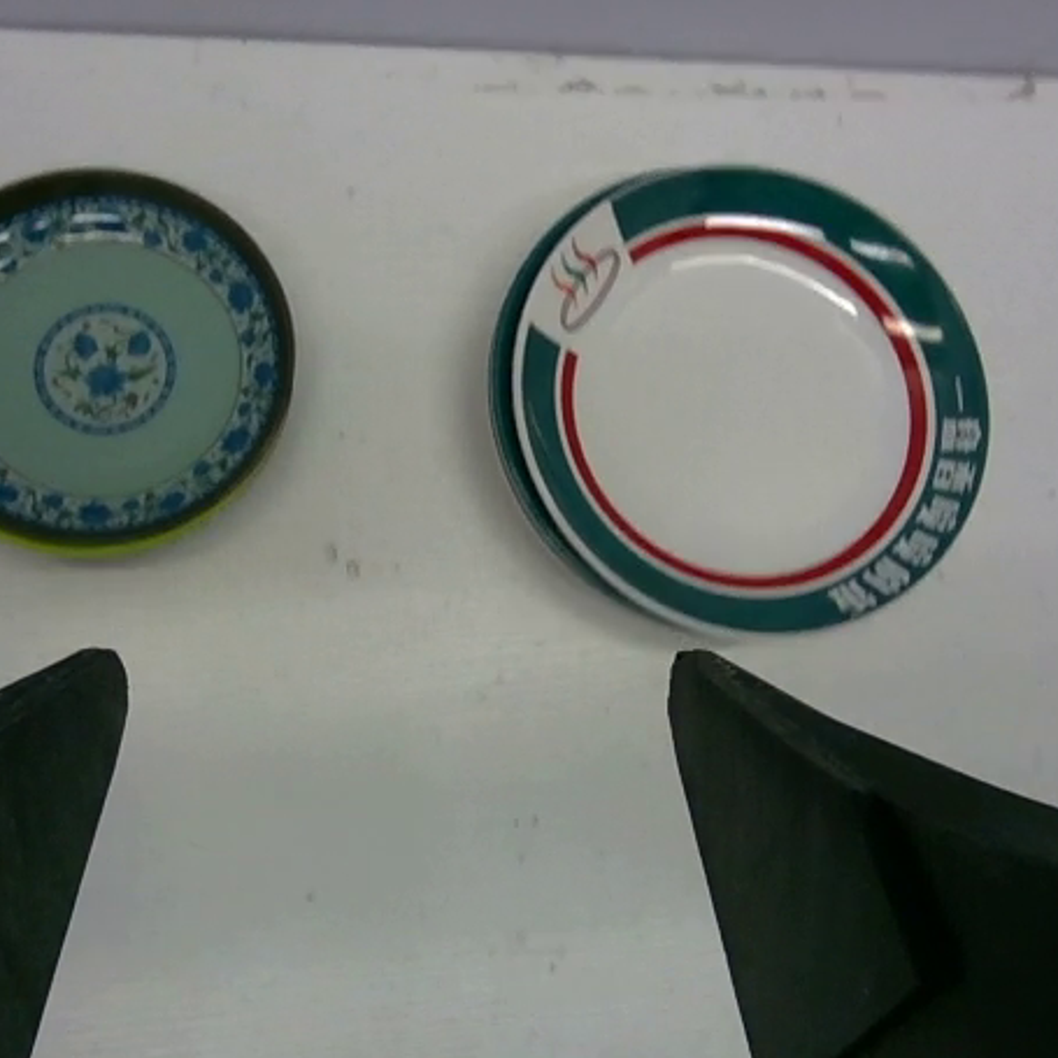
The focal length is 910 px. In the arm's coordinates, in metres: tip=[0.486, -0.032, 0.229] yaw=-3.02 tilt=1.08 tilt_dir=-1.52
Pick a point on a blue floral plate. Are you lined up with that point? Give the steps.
Blue floral plate: pixel (89, 336)
Spot straight below the gripper: (345, 714)
Gap right in the picture ~ -0.103 m
Gap up in the picture ~ 0.146 m
Picture right, in the arm's axes = (cos(yaw), sin(yaw)) = (cos(-3.02), sin(-3.02)) = (-0.993, -0.121)
Picture up, in the arm's axes = (-sin(yaw), cos(yaw)) = (0.121, -0.993)
Move = gap right * picture right + gap up * picture up = -0.103 * (-0.993, -0.121) + 0.146 * (0.121, -0.993) = (0.120, -0.133) m
Target = tip + move = (0.486, -0.032) + (0.120, -0.133) = (0.606, -0.165) m
Distance to move = sqrt(0.120**2 + (-0.133)**2) = 0.179 m
Lined up (within 0.02 m)? 0.179 >= 0.02, so no
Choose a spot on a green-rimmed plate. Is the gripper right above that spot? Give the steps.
Green-rimmed plate: pixel (752, 384)
Spot straight below the gripper: (345, 714)
Gap right in the picture ~ 0.179 m
Gap up in the picture ~ 0.143 m
Picture right, in the arm's axes = (cos(yaw), sin(yaw)) = (cos(-3.02), sin(-3.02)) = (-0.993, -0.121)
Picture up, in the arm's axes = (-sin(yaw), cos(yaw)) = (0.121, -0.993)
Move = gap right * picture right + gap up * picture up = 0.179 * (-0.993, -0.121) + 0.143 * (0.121, -0.993) = (-0.160, -0.164) m
Target = tip + move = (0.486, -0.032) + (-0.160, -0.164) = (0.326, -0.196) m
Distance to move = sqrt((-0.160)**2 + (-0.164)**2) = 0.229 m
Lined up (within 0.02 m)? 0.229 >= 0.02, so no
